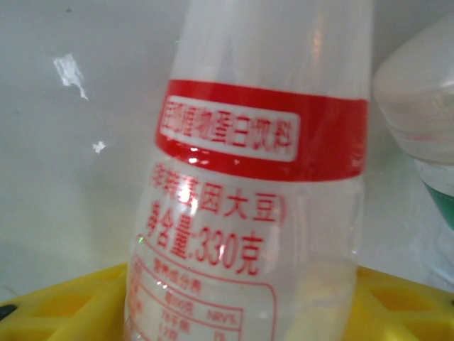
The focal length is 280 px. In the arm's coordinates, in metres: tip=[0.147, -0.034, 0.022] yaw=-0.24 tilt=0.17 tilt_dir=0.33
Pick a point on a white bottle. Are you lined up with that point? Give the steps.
White bottle: at (245, 243)
Spot straight below the gripper: (227, 255)
Gap right in the image ≈ -0.001 m
Gap up in the image ≈ 0.032 m
Image right, in the arm's axes = (cos(yaw), sin(yaw)) = (cos(-0.24), sin(-0.24)) = (0.971, -0.238)
Image up, in the arm's axes = (-sin(yaw), cos(yaw)) = (0.238, 0.971)
Move = gap right · image right + gap up · image up = -0.001 · (0.971, -0.238) + 0.032 · (0.238, 0.971) = (0.007, 0.031) m
New position = tip + move = (0.147, -0.034) + (0.007, 0.031) = (0.154, -0.003) m
Length of the move = √(0.007² + 0.031²) = 0.032 m
Lined up (within 0.02 m)? 0.032 ≥ 0.02, so no
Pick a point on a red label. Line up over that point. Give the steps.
Red label: at (245, 131)
Spot straight below the gripper: (227, 255)
Gap right in the image ≈ 0.001 m
Gap up in the image ≈ 0.053 m
Image right, in the arm's axes = (cos(yaw), sin(yaw)) = (cos(-0.24), sin(-0.24)) = (0.971, -0.238)
Image up, in the arm's axes = (-sin(yaw), cos(yaw)) = (0.238, 0.971)
Move = gap right · image right + gap up · image up = 0.001 · (0.971, -0.238) + 0.053 · (0.238, 0.971) = (0.014, 0.051) m
New position = tip + move = (0.147, -0.034) + (0.014, 0.051) = (0.161, 0.017) m
Length of the move = √(0.014² + 0.051²) = 0.053 m
Lined up before the move (within 0.02 m)? 0.053 ≥ 0.02, so no
